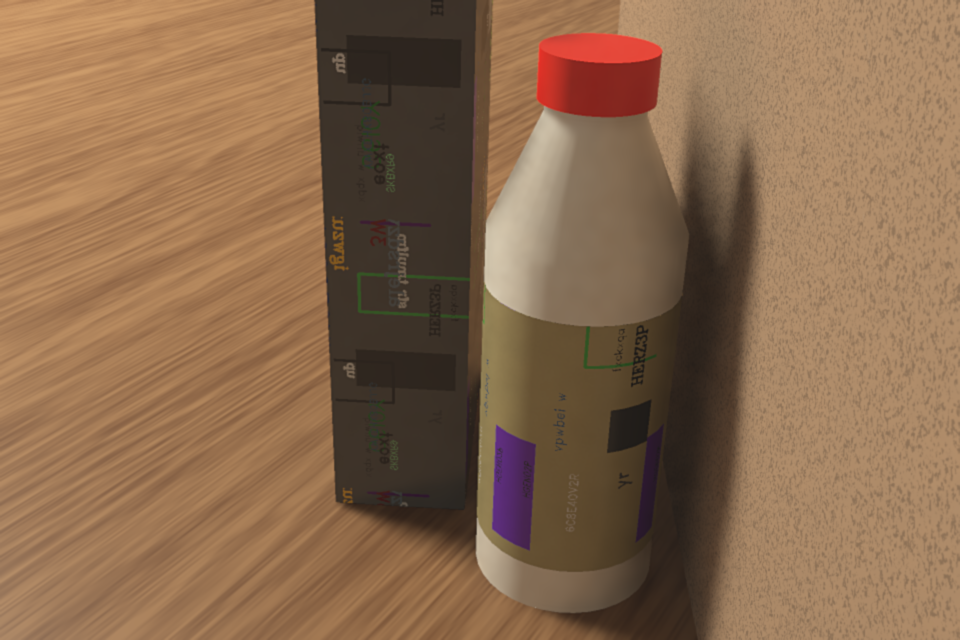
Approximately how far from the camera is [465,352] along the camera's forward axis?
13.08 inches

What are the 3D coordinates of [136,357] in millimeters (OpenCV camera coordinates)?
(-137, 15, 443)

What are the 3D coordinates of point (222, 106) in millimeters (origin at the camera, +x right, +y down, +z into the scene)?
(-174, -144, 749)

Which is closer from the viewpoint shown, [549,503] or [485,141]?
[549,503]

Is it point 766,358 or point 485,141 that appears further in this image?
point 485,141

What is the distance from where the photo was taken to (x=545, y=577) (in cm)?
31.4

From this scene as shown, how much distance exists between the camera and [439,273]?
0.321 m

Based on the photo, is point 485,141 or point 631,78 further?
point 485,141

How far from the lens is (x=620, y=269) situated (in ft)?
0.883

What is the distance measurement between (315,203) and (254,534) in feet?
0.925

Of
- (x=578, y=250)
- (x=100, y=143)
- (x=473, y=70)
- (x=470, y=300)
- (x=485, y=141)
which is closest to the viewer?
(x=578, y=250)

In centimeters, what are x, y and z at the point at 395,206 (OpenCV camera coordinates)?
(-2.4, -3.2, 31.2)

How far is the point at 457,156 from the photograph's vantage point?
304mm

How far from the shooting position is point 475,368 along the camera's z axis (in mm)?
384

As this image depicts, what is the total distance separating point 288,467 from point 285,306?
0.123 metres

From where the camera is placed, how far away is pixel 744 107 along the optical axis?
0.275 metres

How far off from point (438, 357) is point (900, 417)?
18.8 cm

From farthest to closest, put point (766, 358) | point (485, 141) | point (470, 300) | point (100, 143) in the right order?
1. point (100, 143)
2. point (485, 141)
3. point (470, 300)
4. point (766, 358)

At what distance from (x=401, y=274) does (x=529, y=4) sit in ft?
2.652

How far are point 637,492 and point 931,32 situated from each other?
0.176 meters

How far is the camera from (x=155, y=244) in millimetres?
542

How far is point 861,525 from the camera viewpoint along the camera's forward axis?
6.94 inches

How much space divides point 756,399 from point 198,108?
1.889 ft
